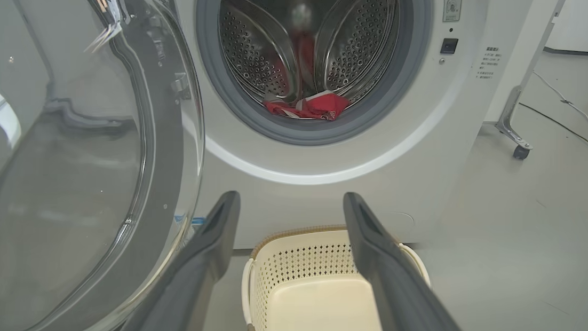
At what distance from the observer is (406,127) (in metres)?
0.43

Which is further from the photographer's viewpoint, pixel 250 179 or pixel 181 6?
pixel 250 179

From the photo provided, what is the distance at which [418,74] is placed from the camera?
0.38 m

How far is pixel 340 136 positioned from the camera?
0.45 m

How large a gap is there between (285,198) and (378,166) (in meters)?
0.19

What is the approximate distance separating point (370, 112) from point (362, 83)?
0.06 m

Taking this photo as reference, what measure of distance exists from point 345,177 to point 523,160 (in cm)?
93.2

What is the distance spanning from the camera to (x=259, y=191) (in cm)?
49.7

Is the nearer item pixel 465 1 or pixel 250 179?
pixel 465 1

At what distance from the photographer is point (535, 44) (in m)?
0.84

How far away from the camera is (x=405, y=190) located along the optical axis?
19.81 inches

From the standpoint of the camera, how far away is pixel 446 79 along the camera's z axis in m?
0.38

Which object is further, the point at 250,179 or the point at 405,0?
the point at 250,179

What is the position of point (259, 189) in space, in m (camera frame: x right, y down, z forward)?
(-0.065, 0.046, 0.495)

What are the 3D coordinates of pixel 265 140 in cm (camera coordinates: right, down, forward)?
(-4.8, -4.3, 45.2)

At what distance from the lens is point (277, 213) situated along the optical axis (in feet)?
1.76

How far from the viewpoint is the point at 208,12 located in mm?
338

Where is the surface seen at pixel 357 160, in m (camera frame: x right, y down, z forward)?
(0.116, -0.008, 0.474)

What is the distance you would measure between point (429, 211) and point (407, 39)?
353 mm

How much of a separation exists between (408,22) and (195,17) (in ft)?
0.95

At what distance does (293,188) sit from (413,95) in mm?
260
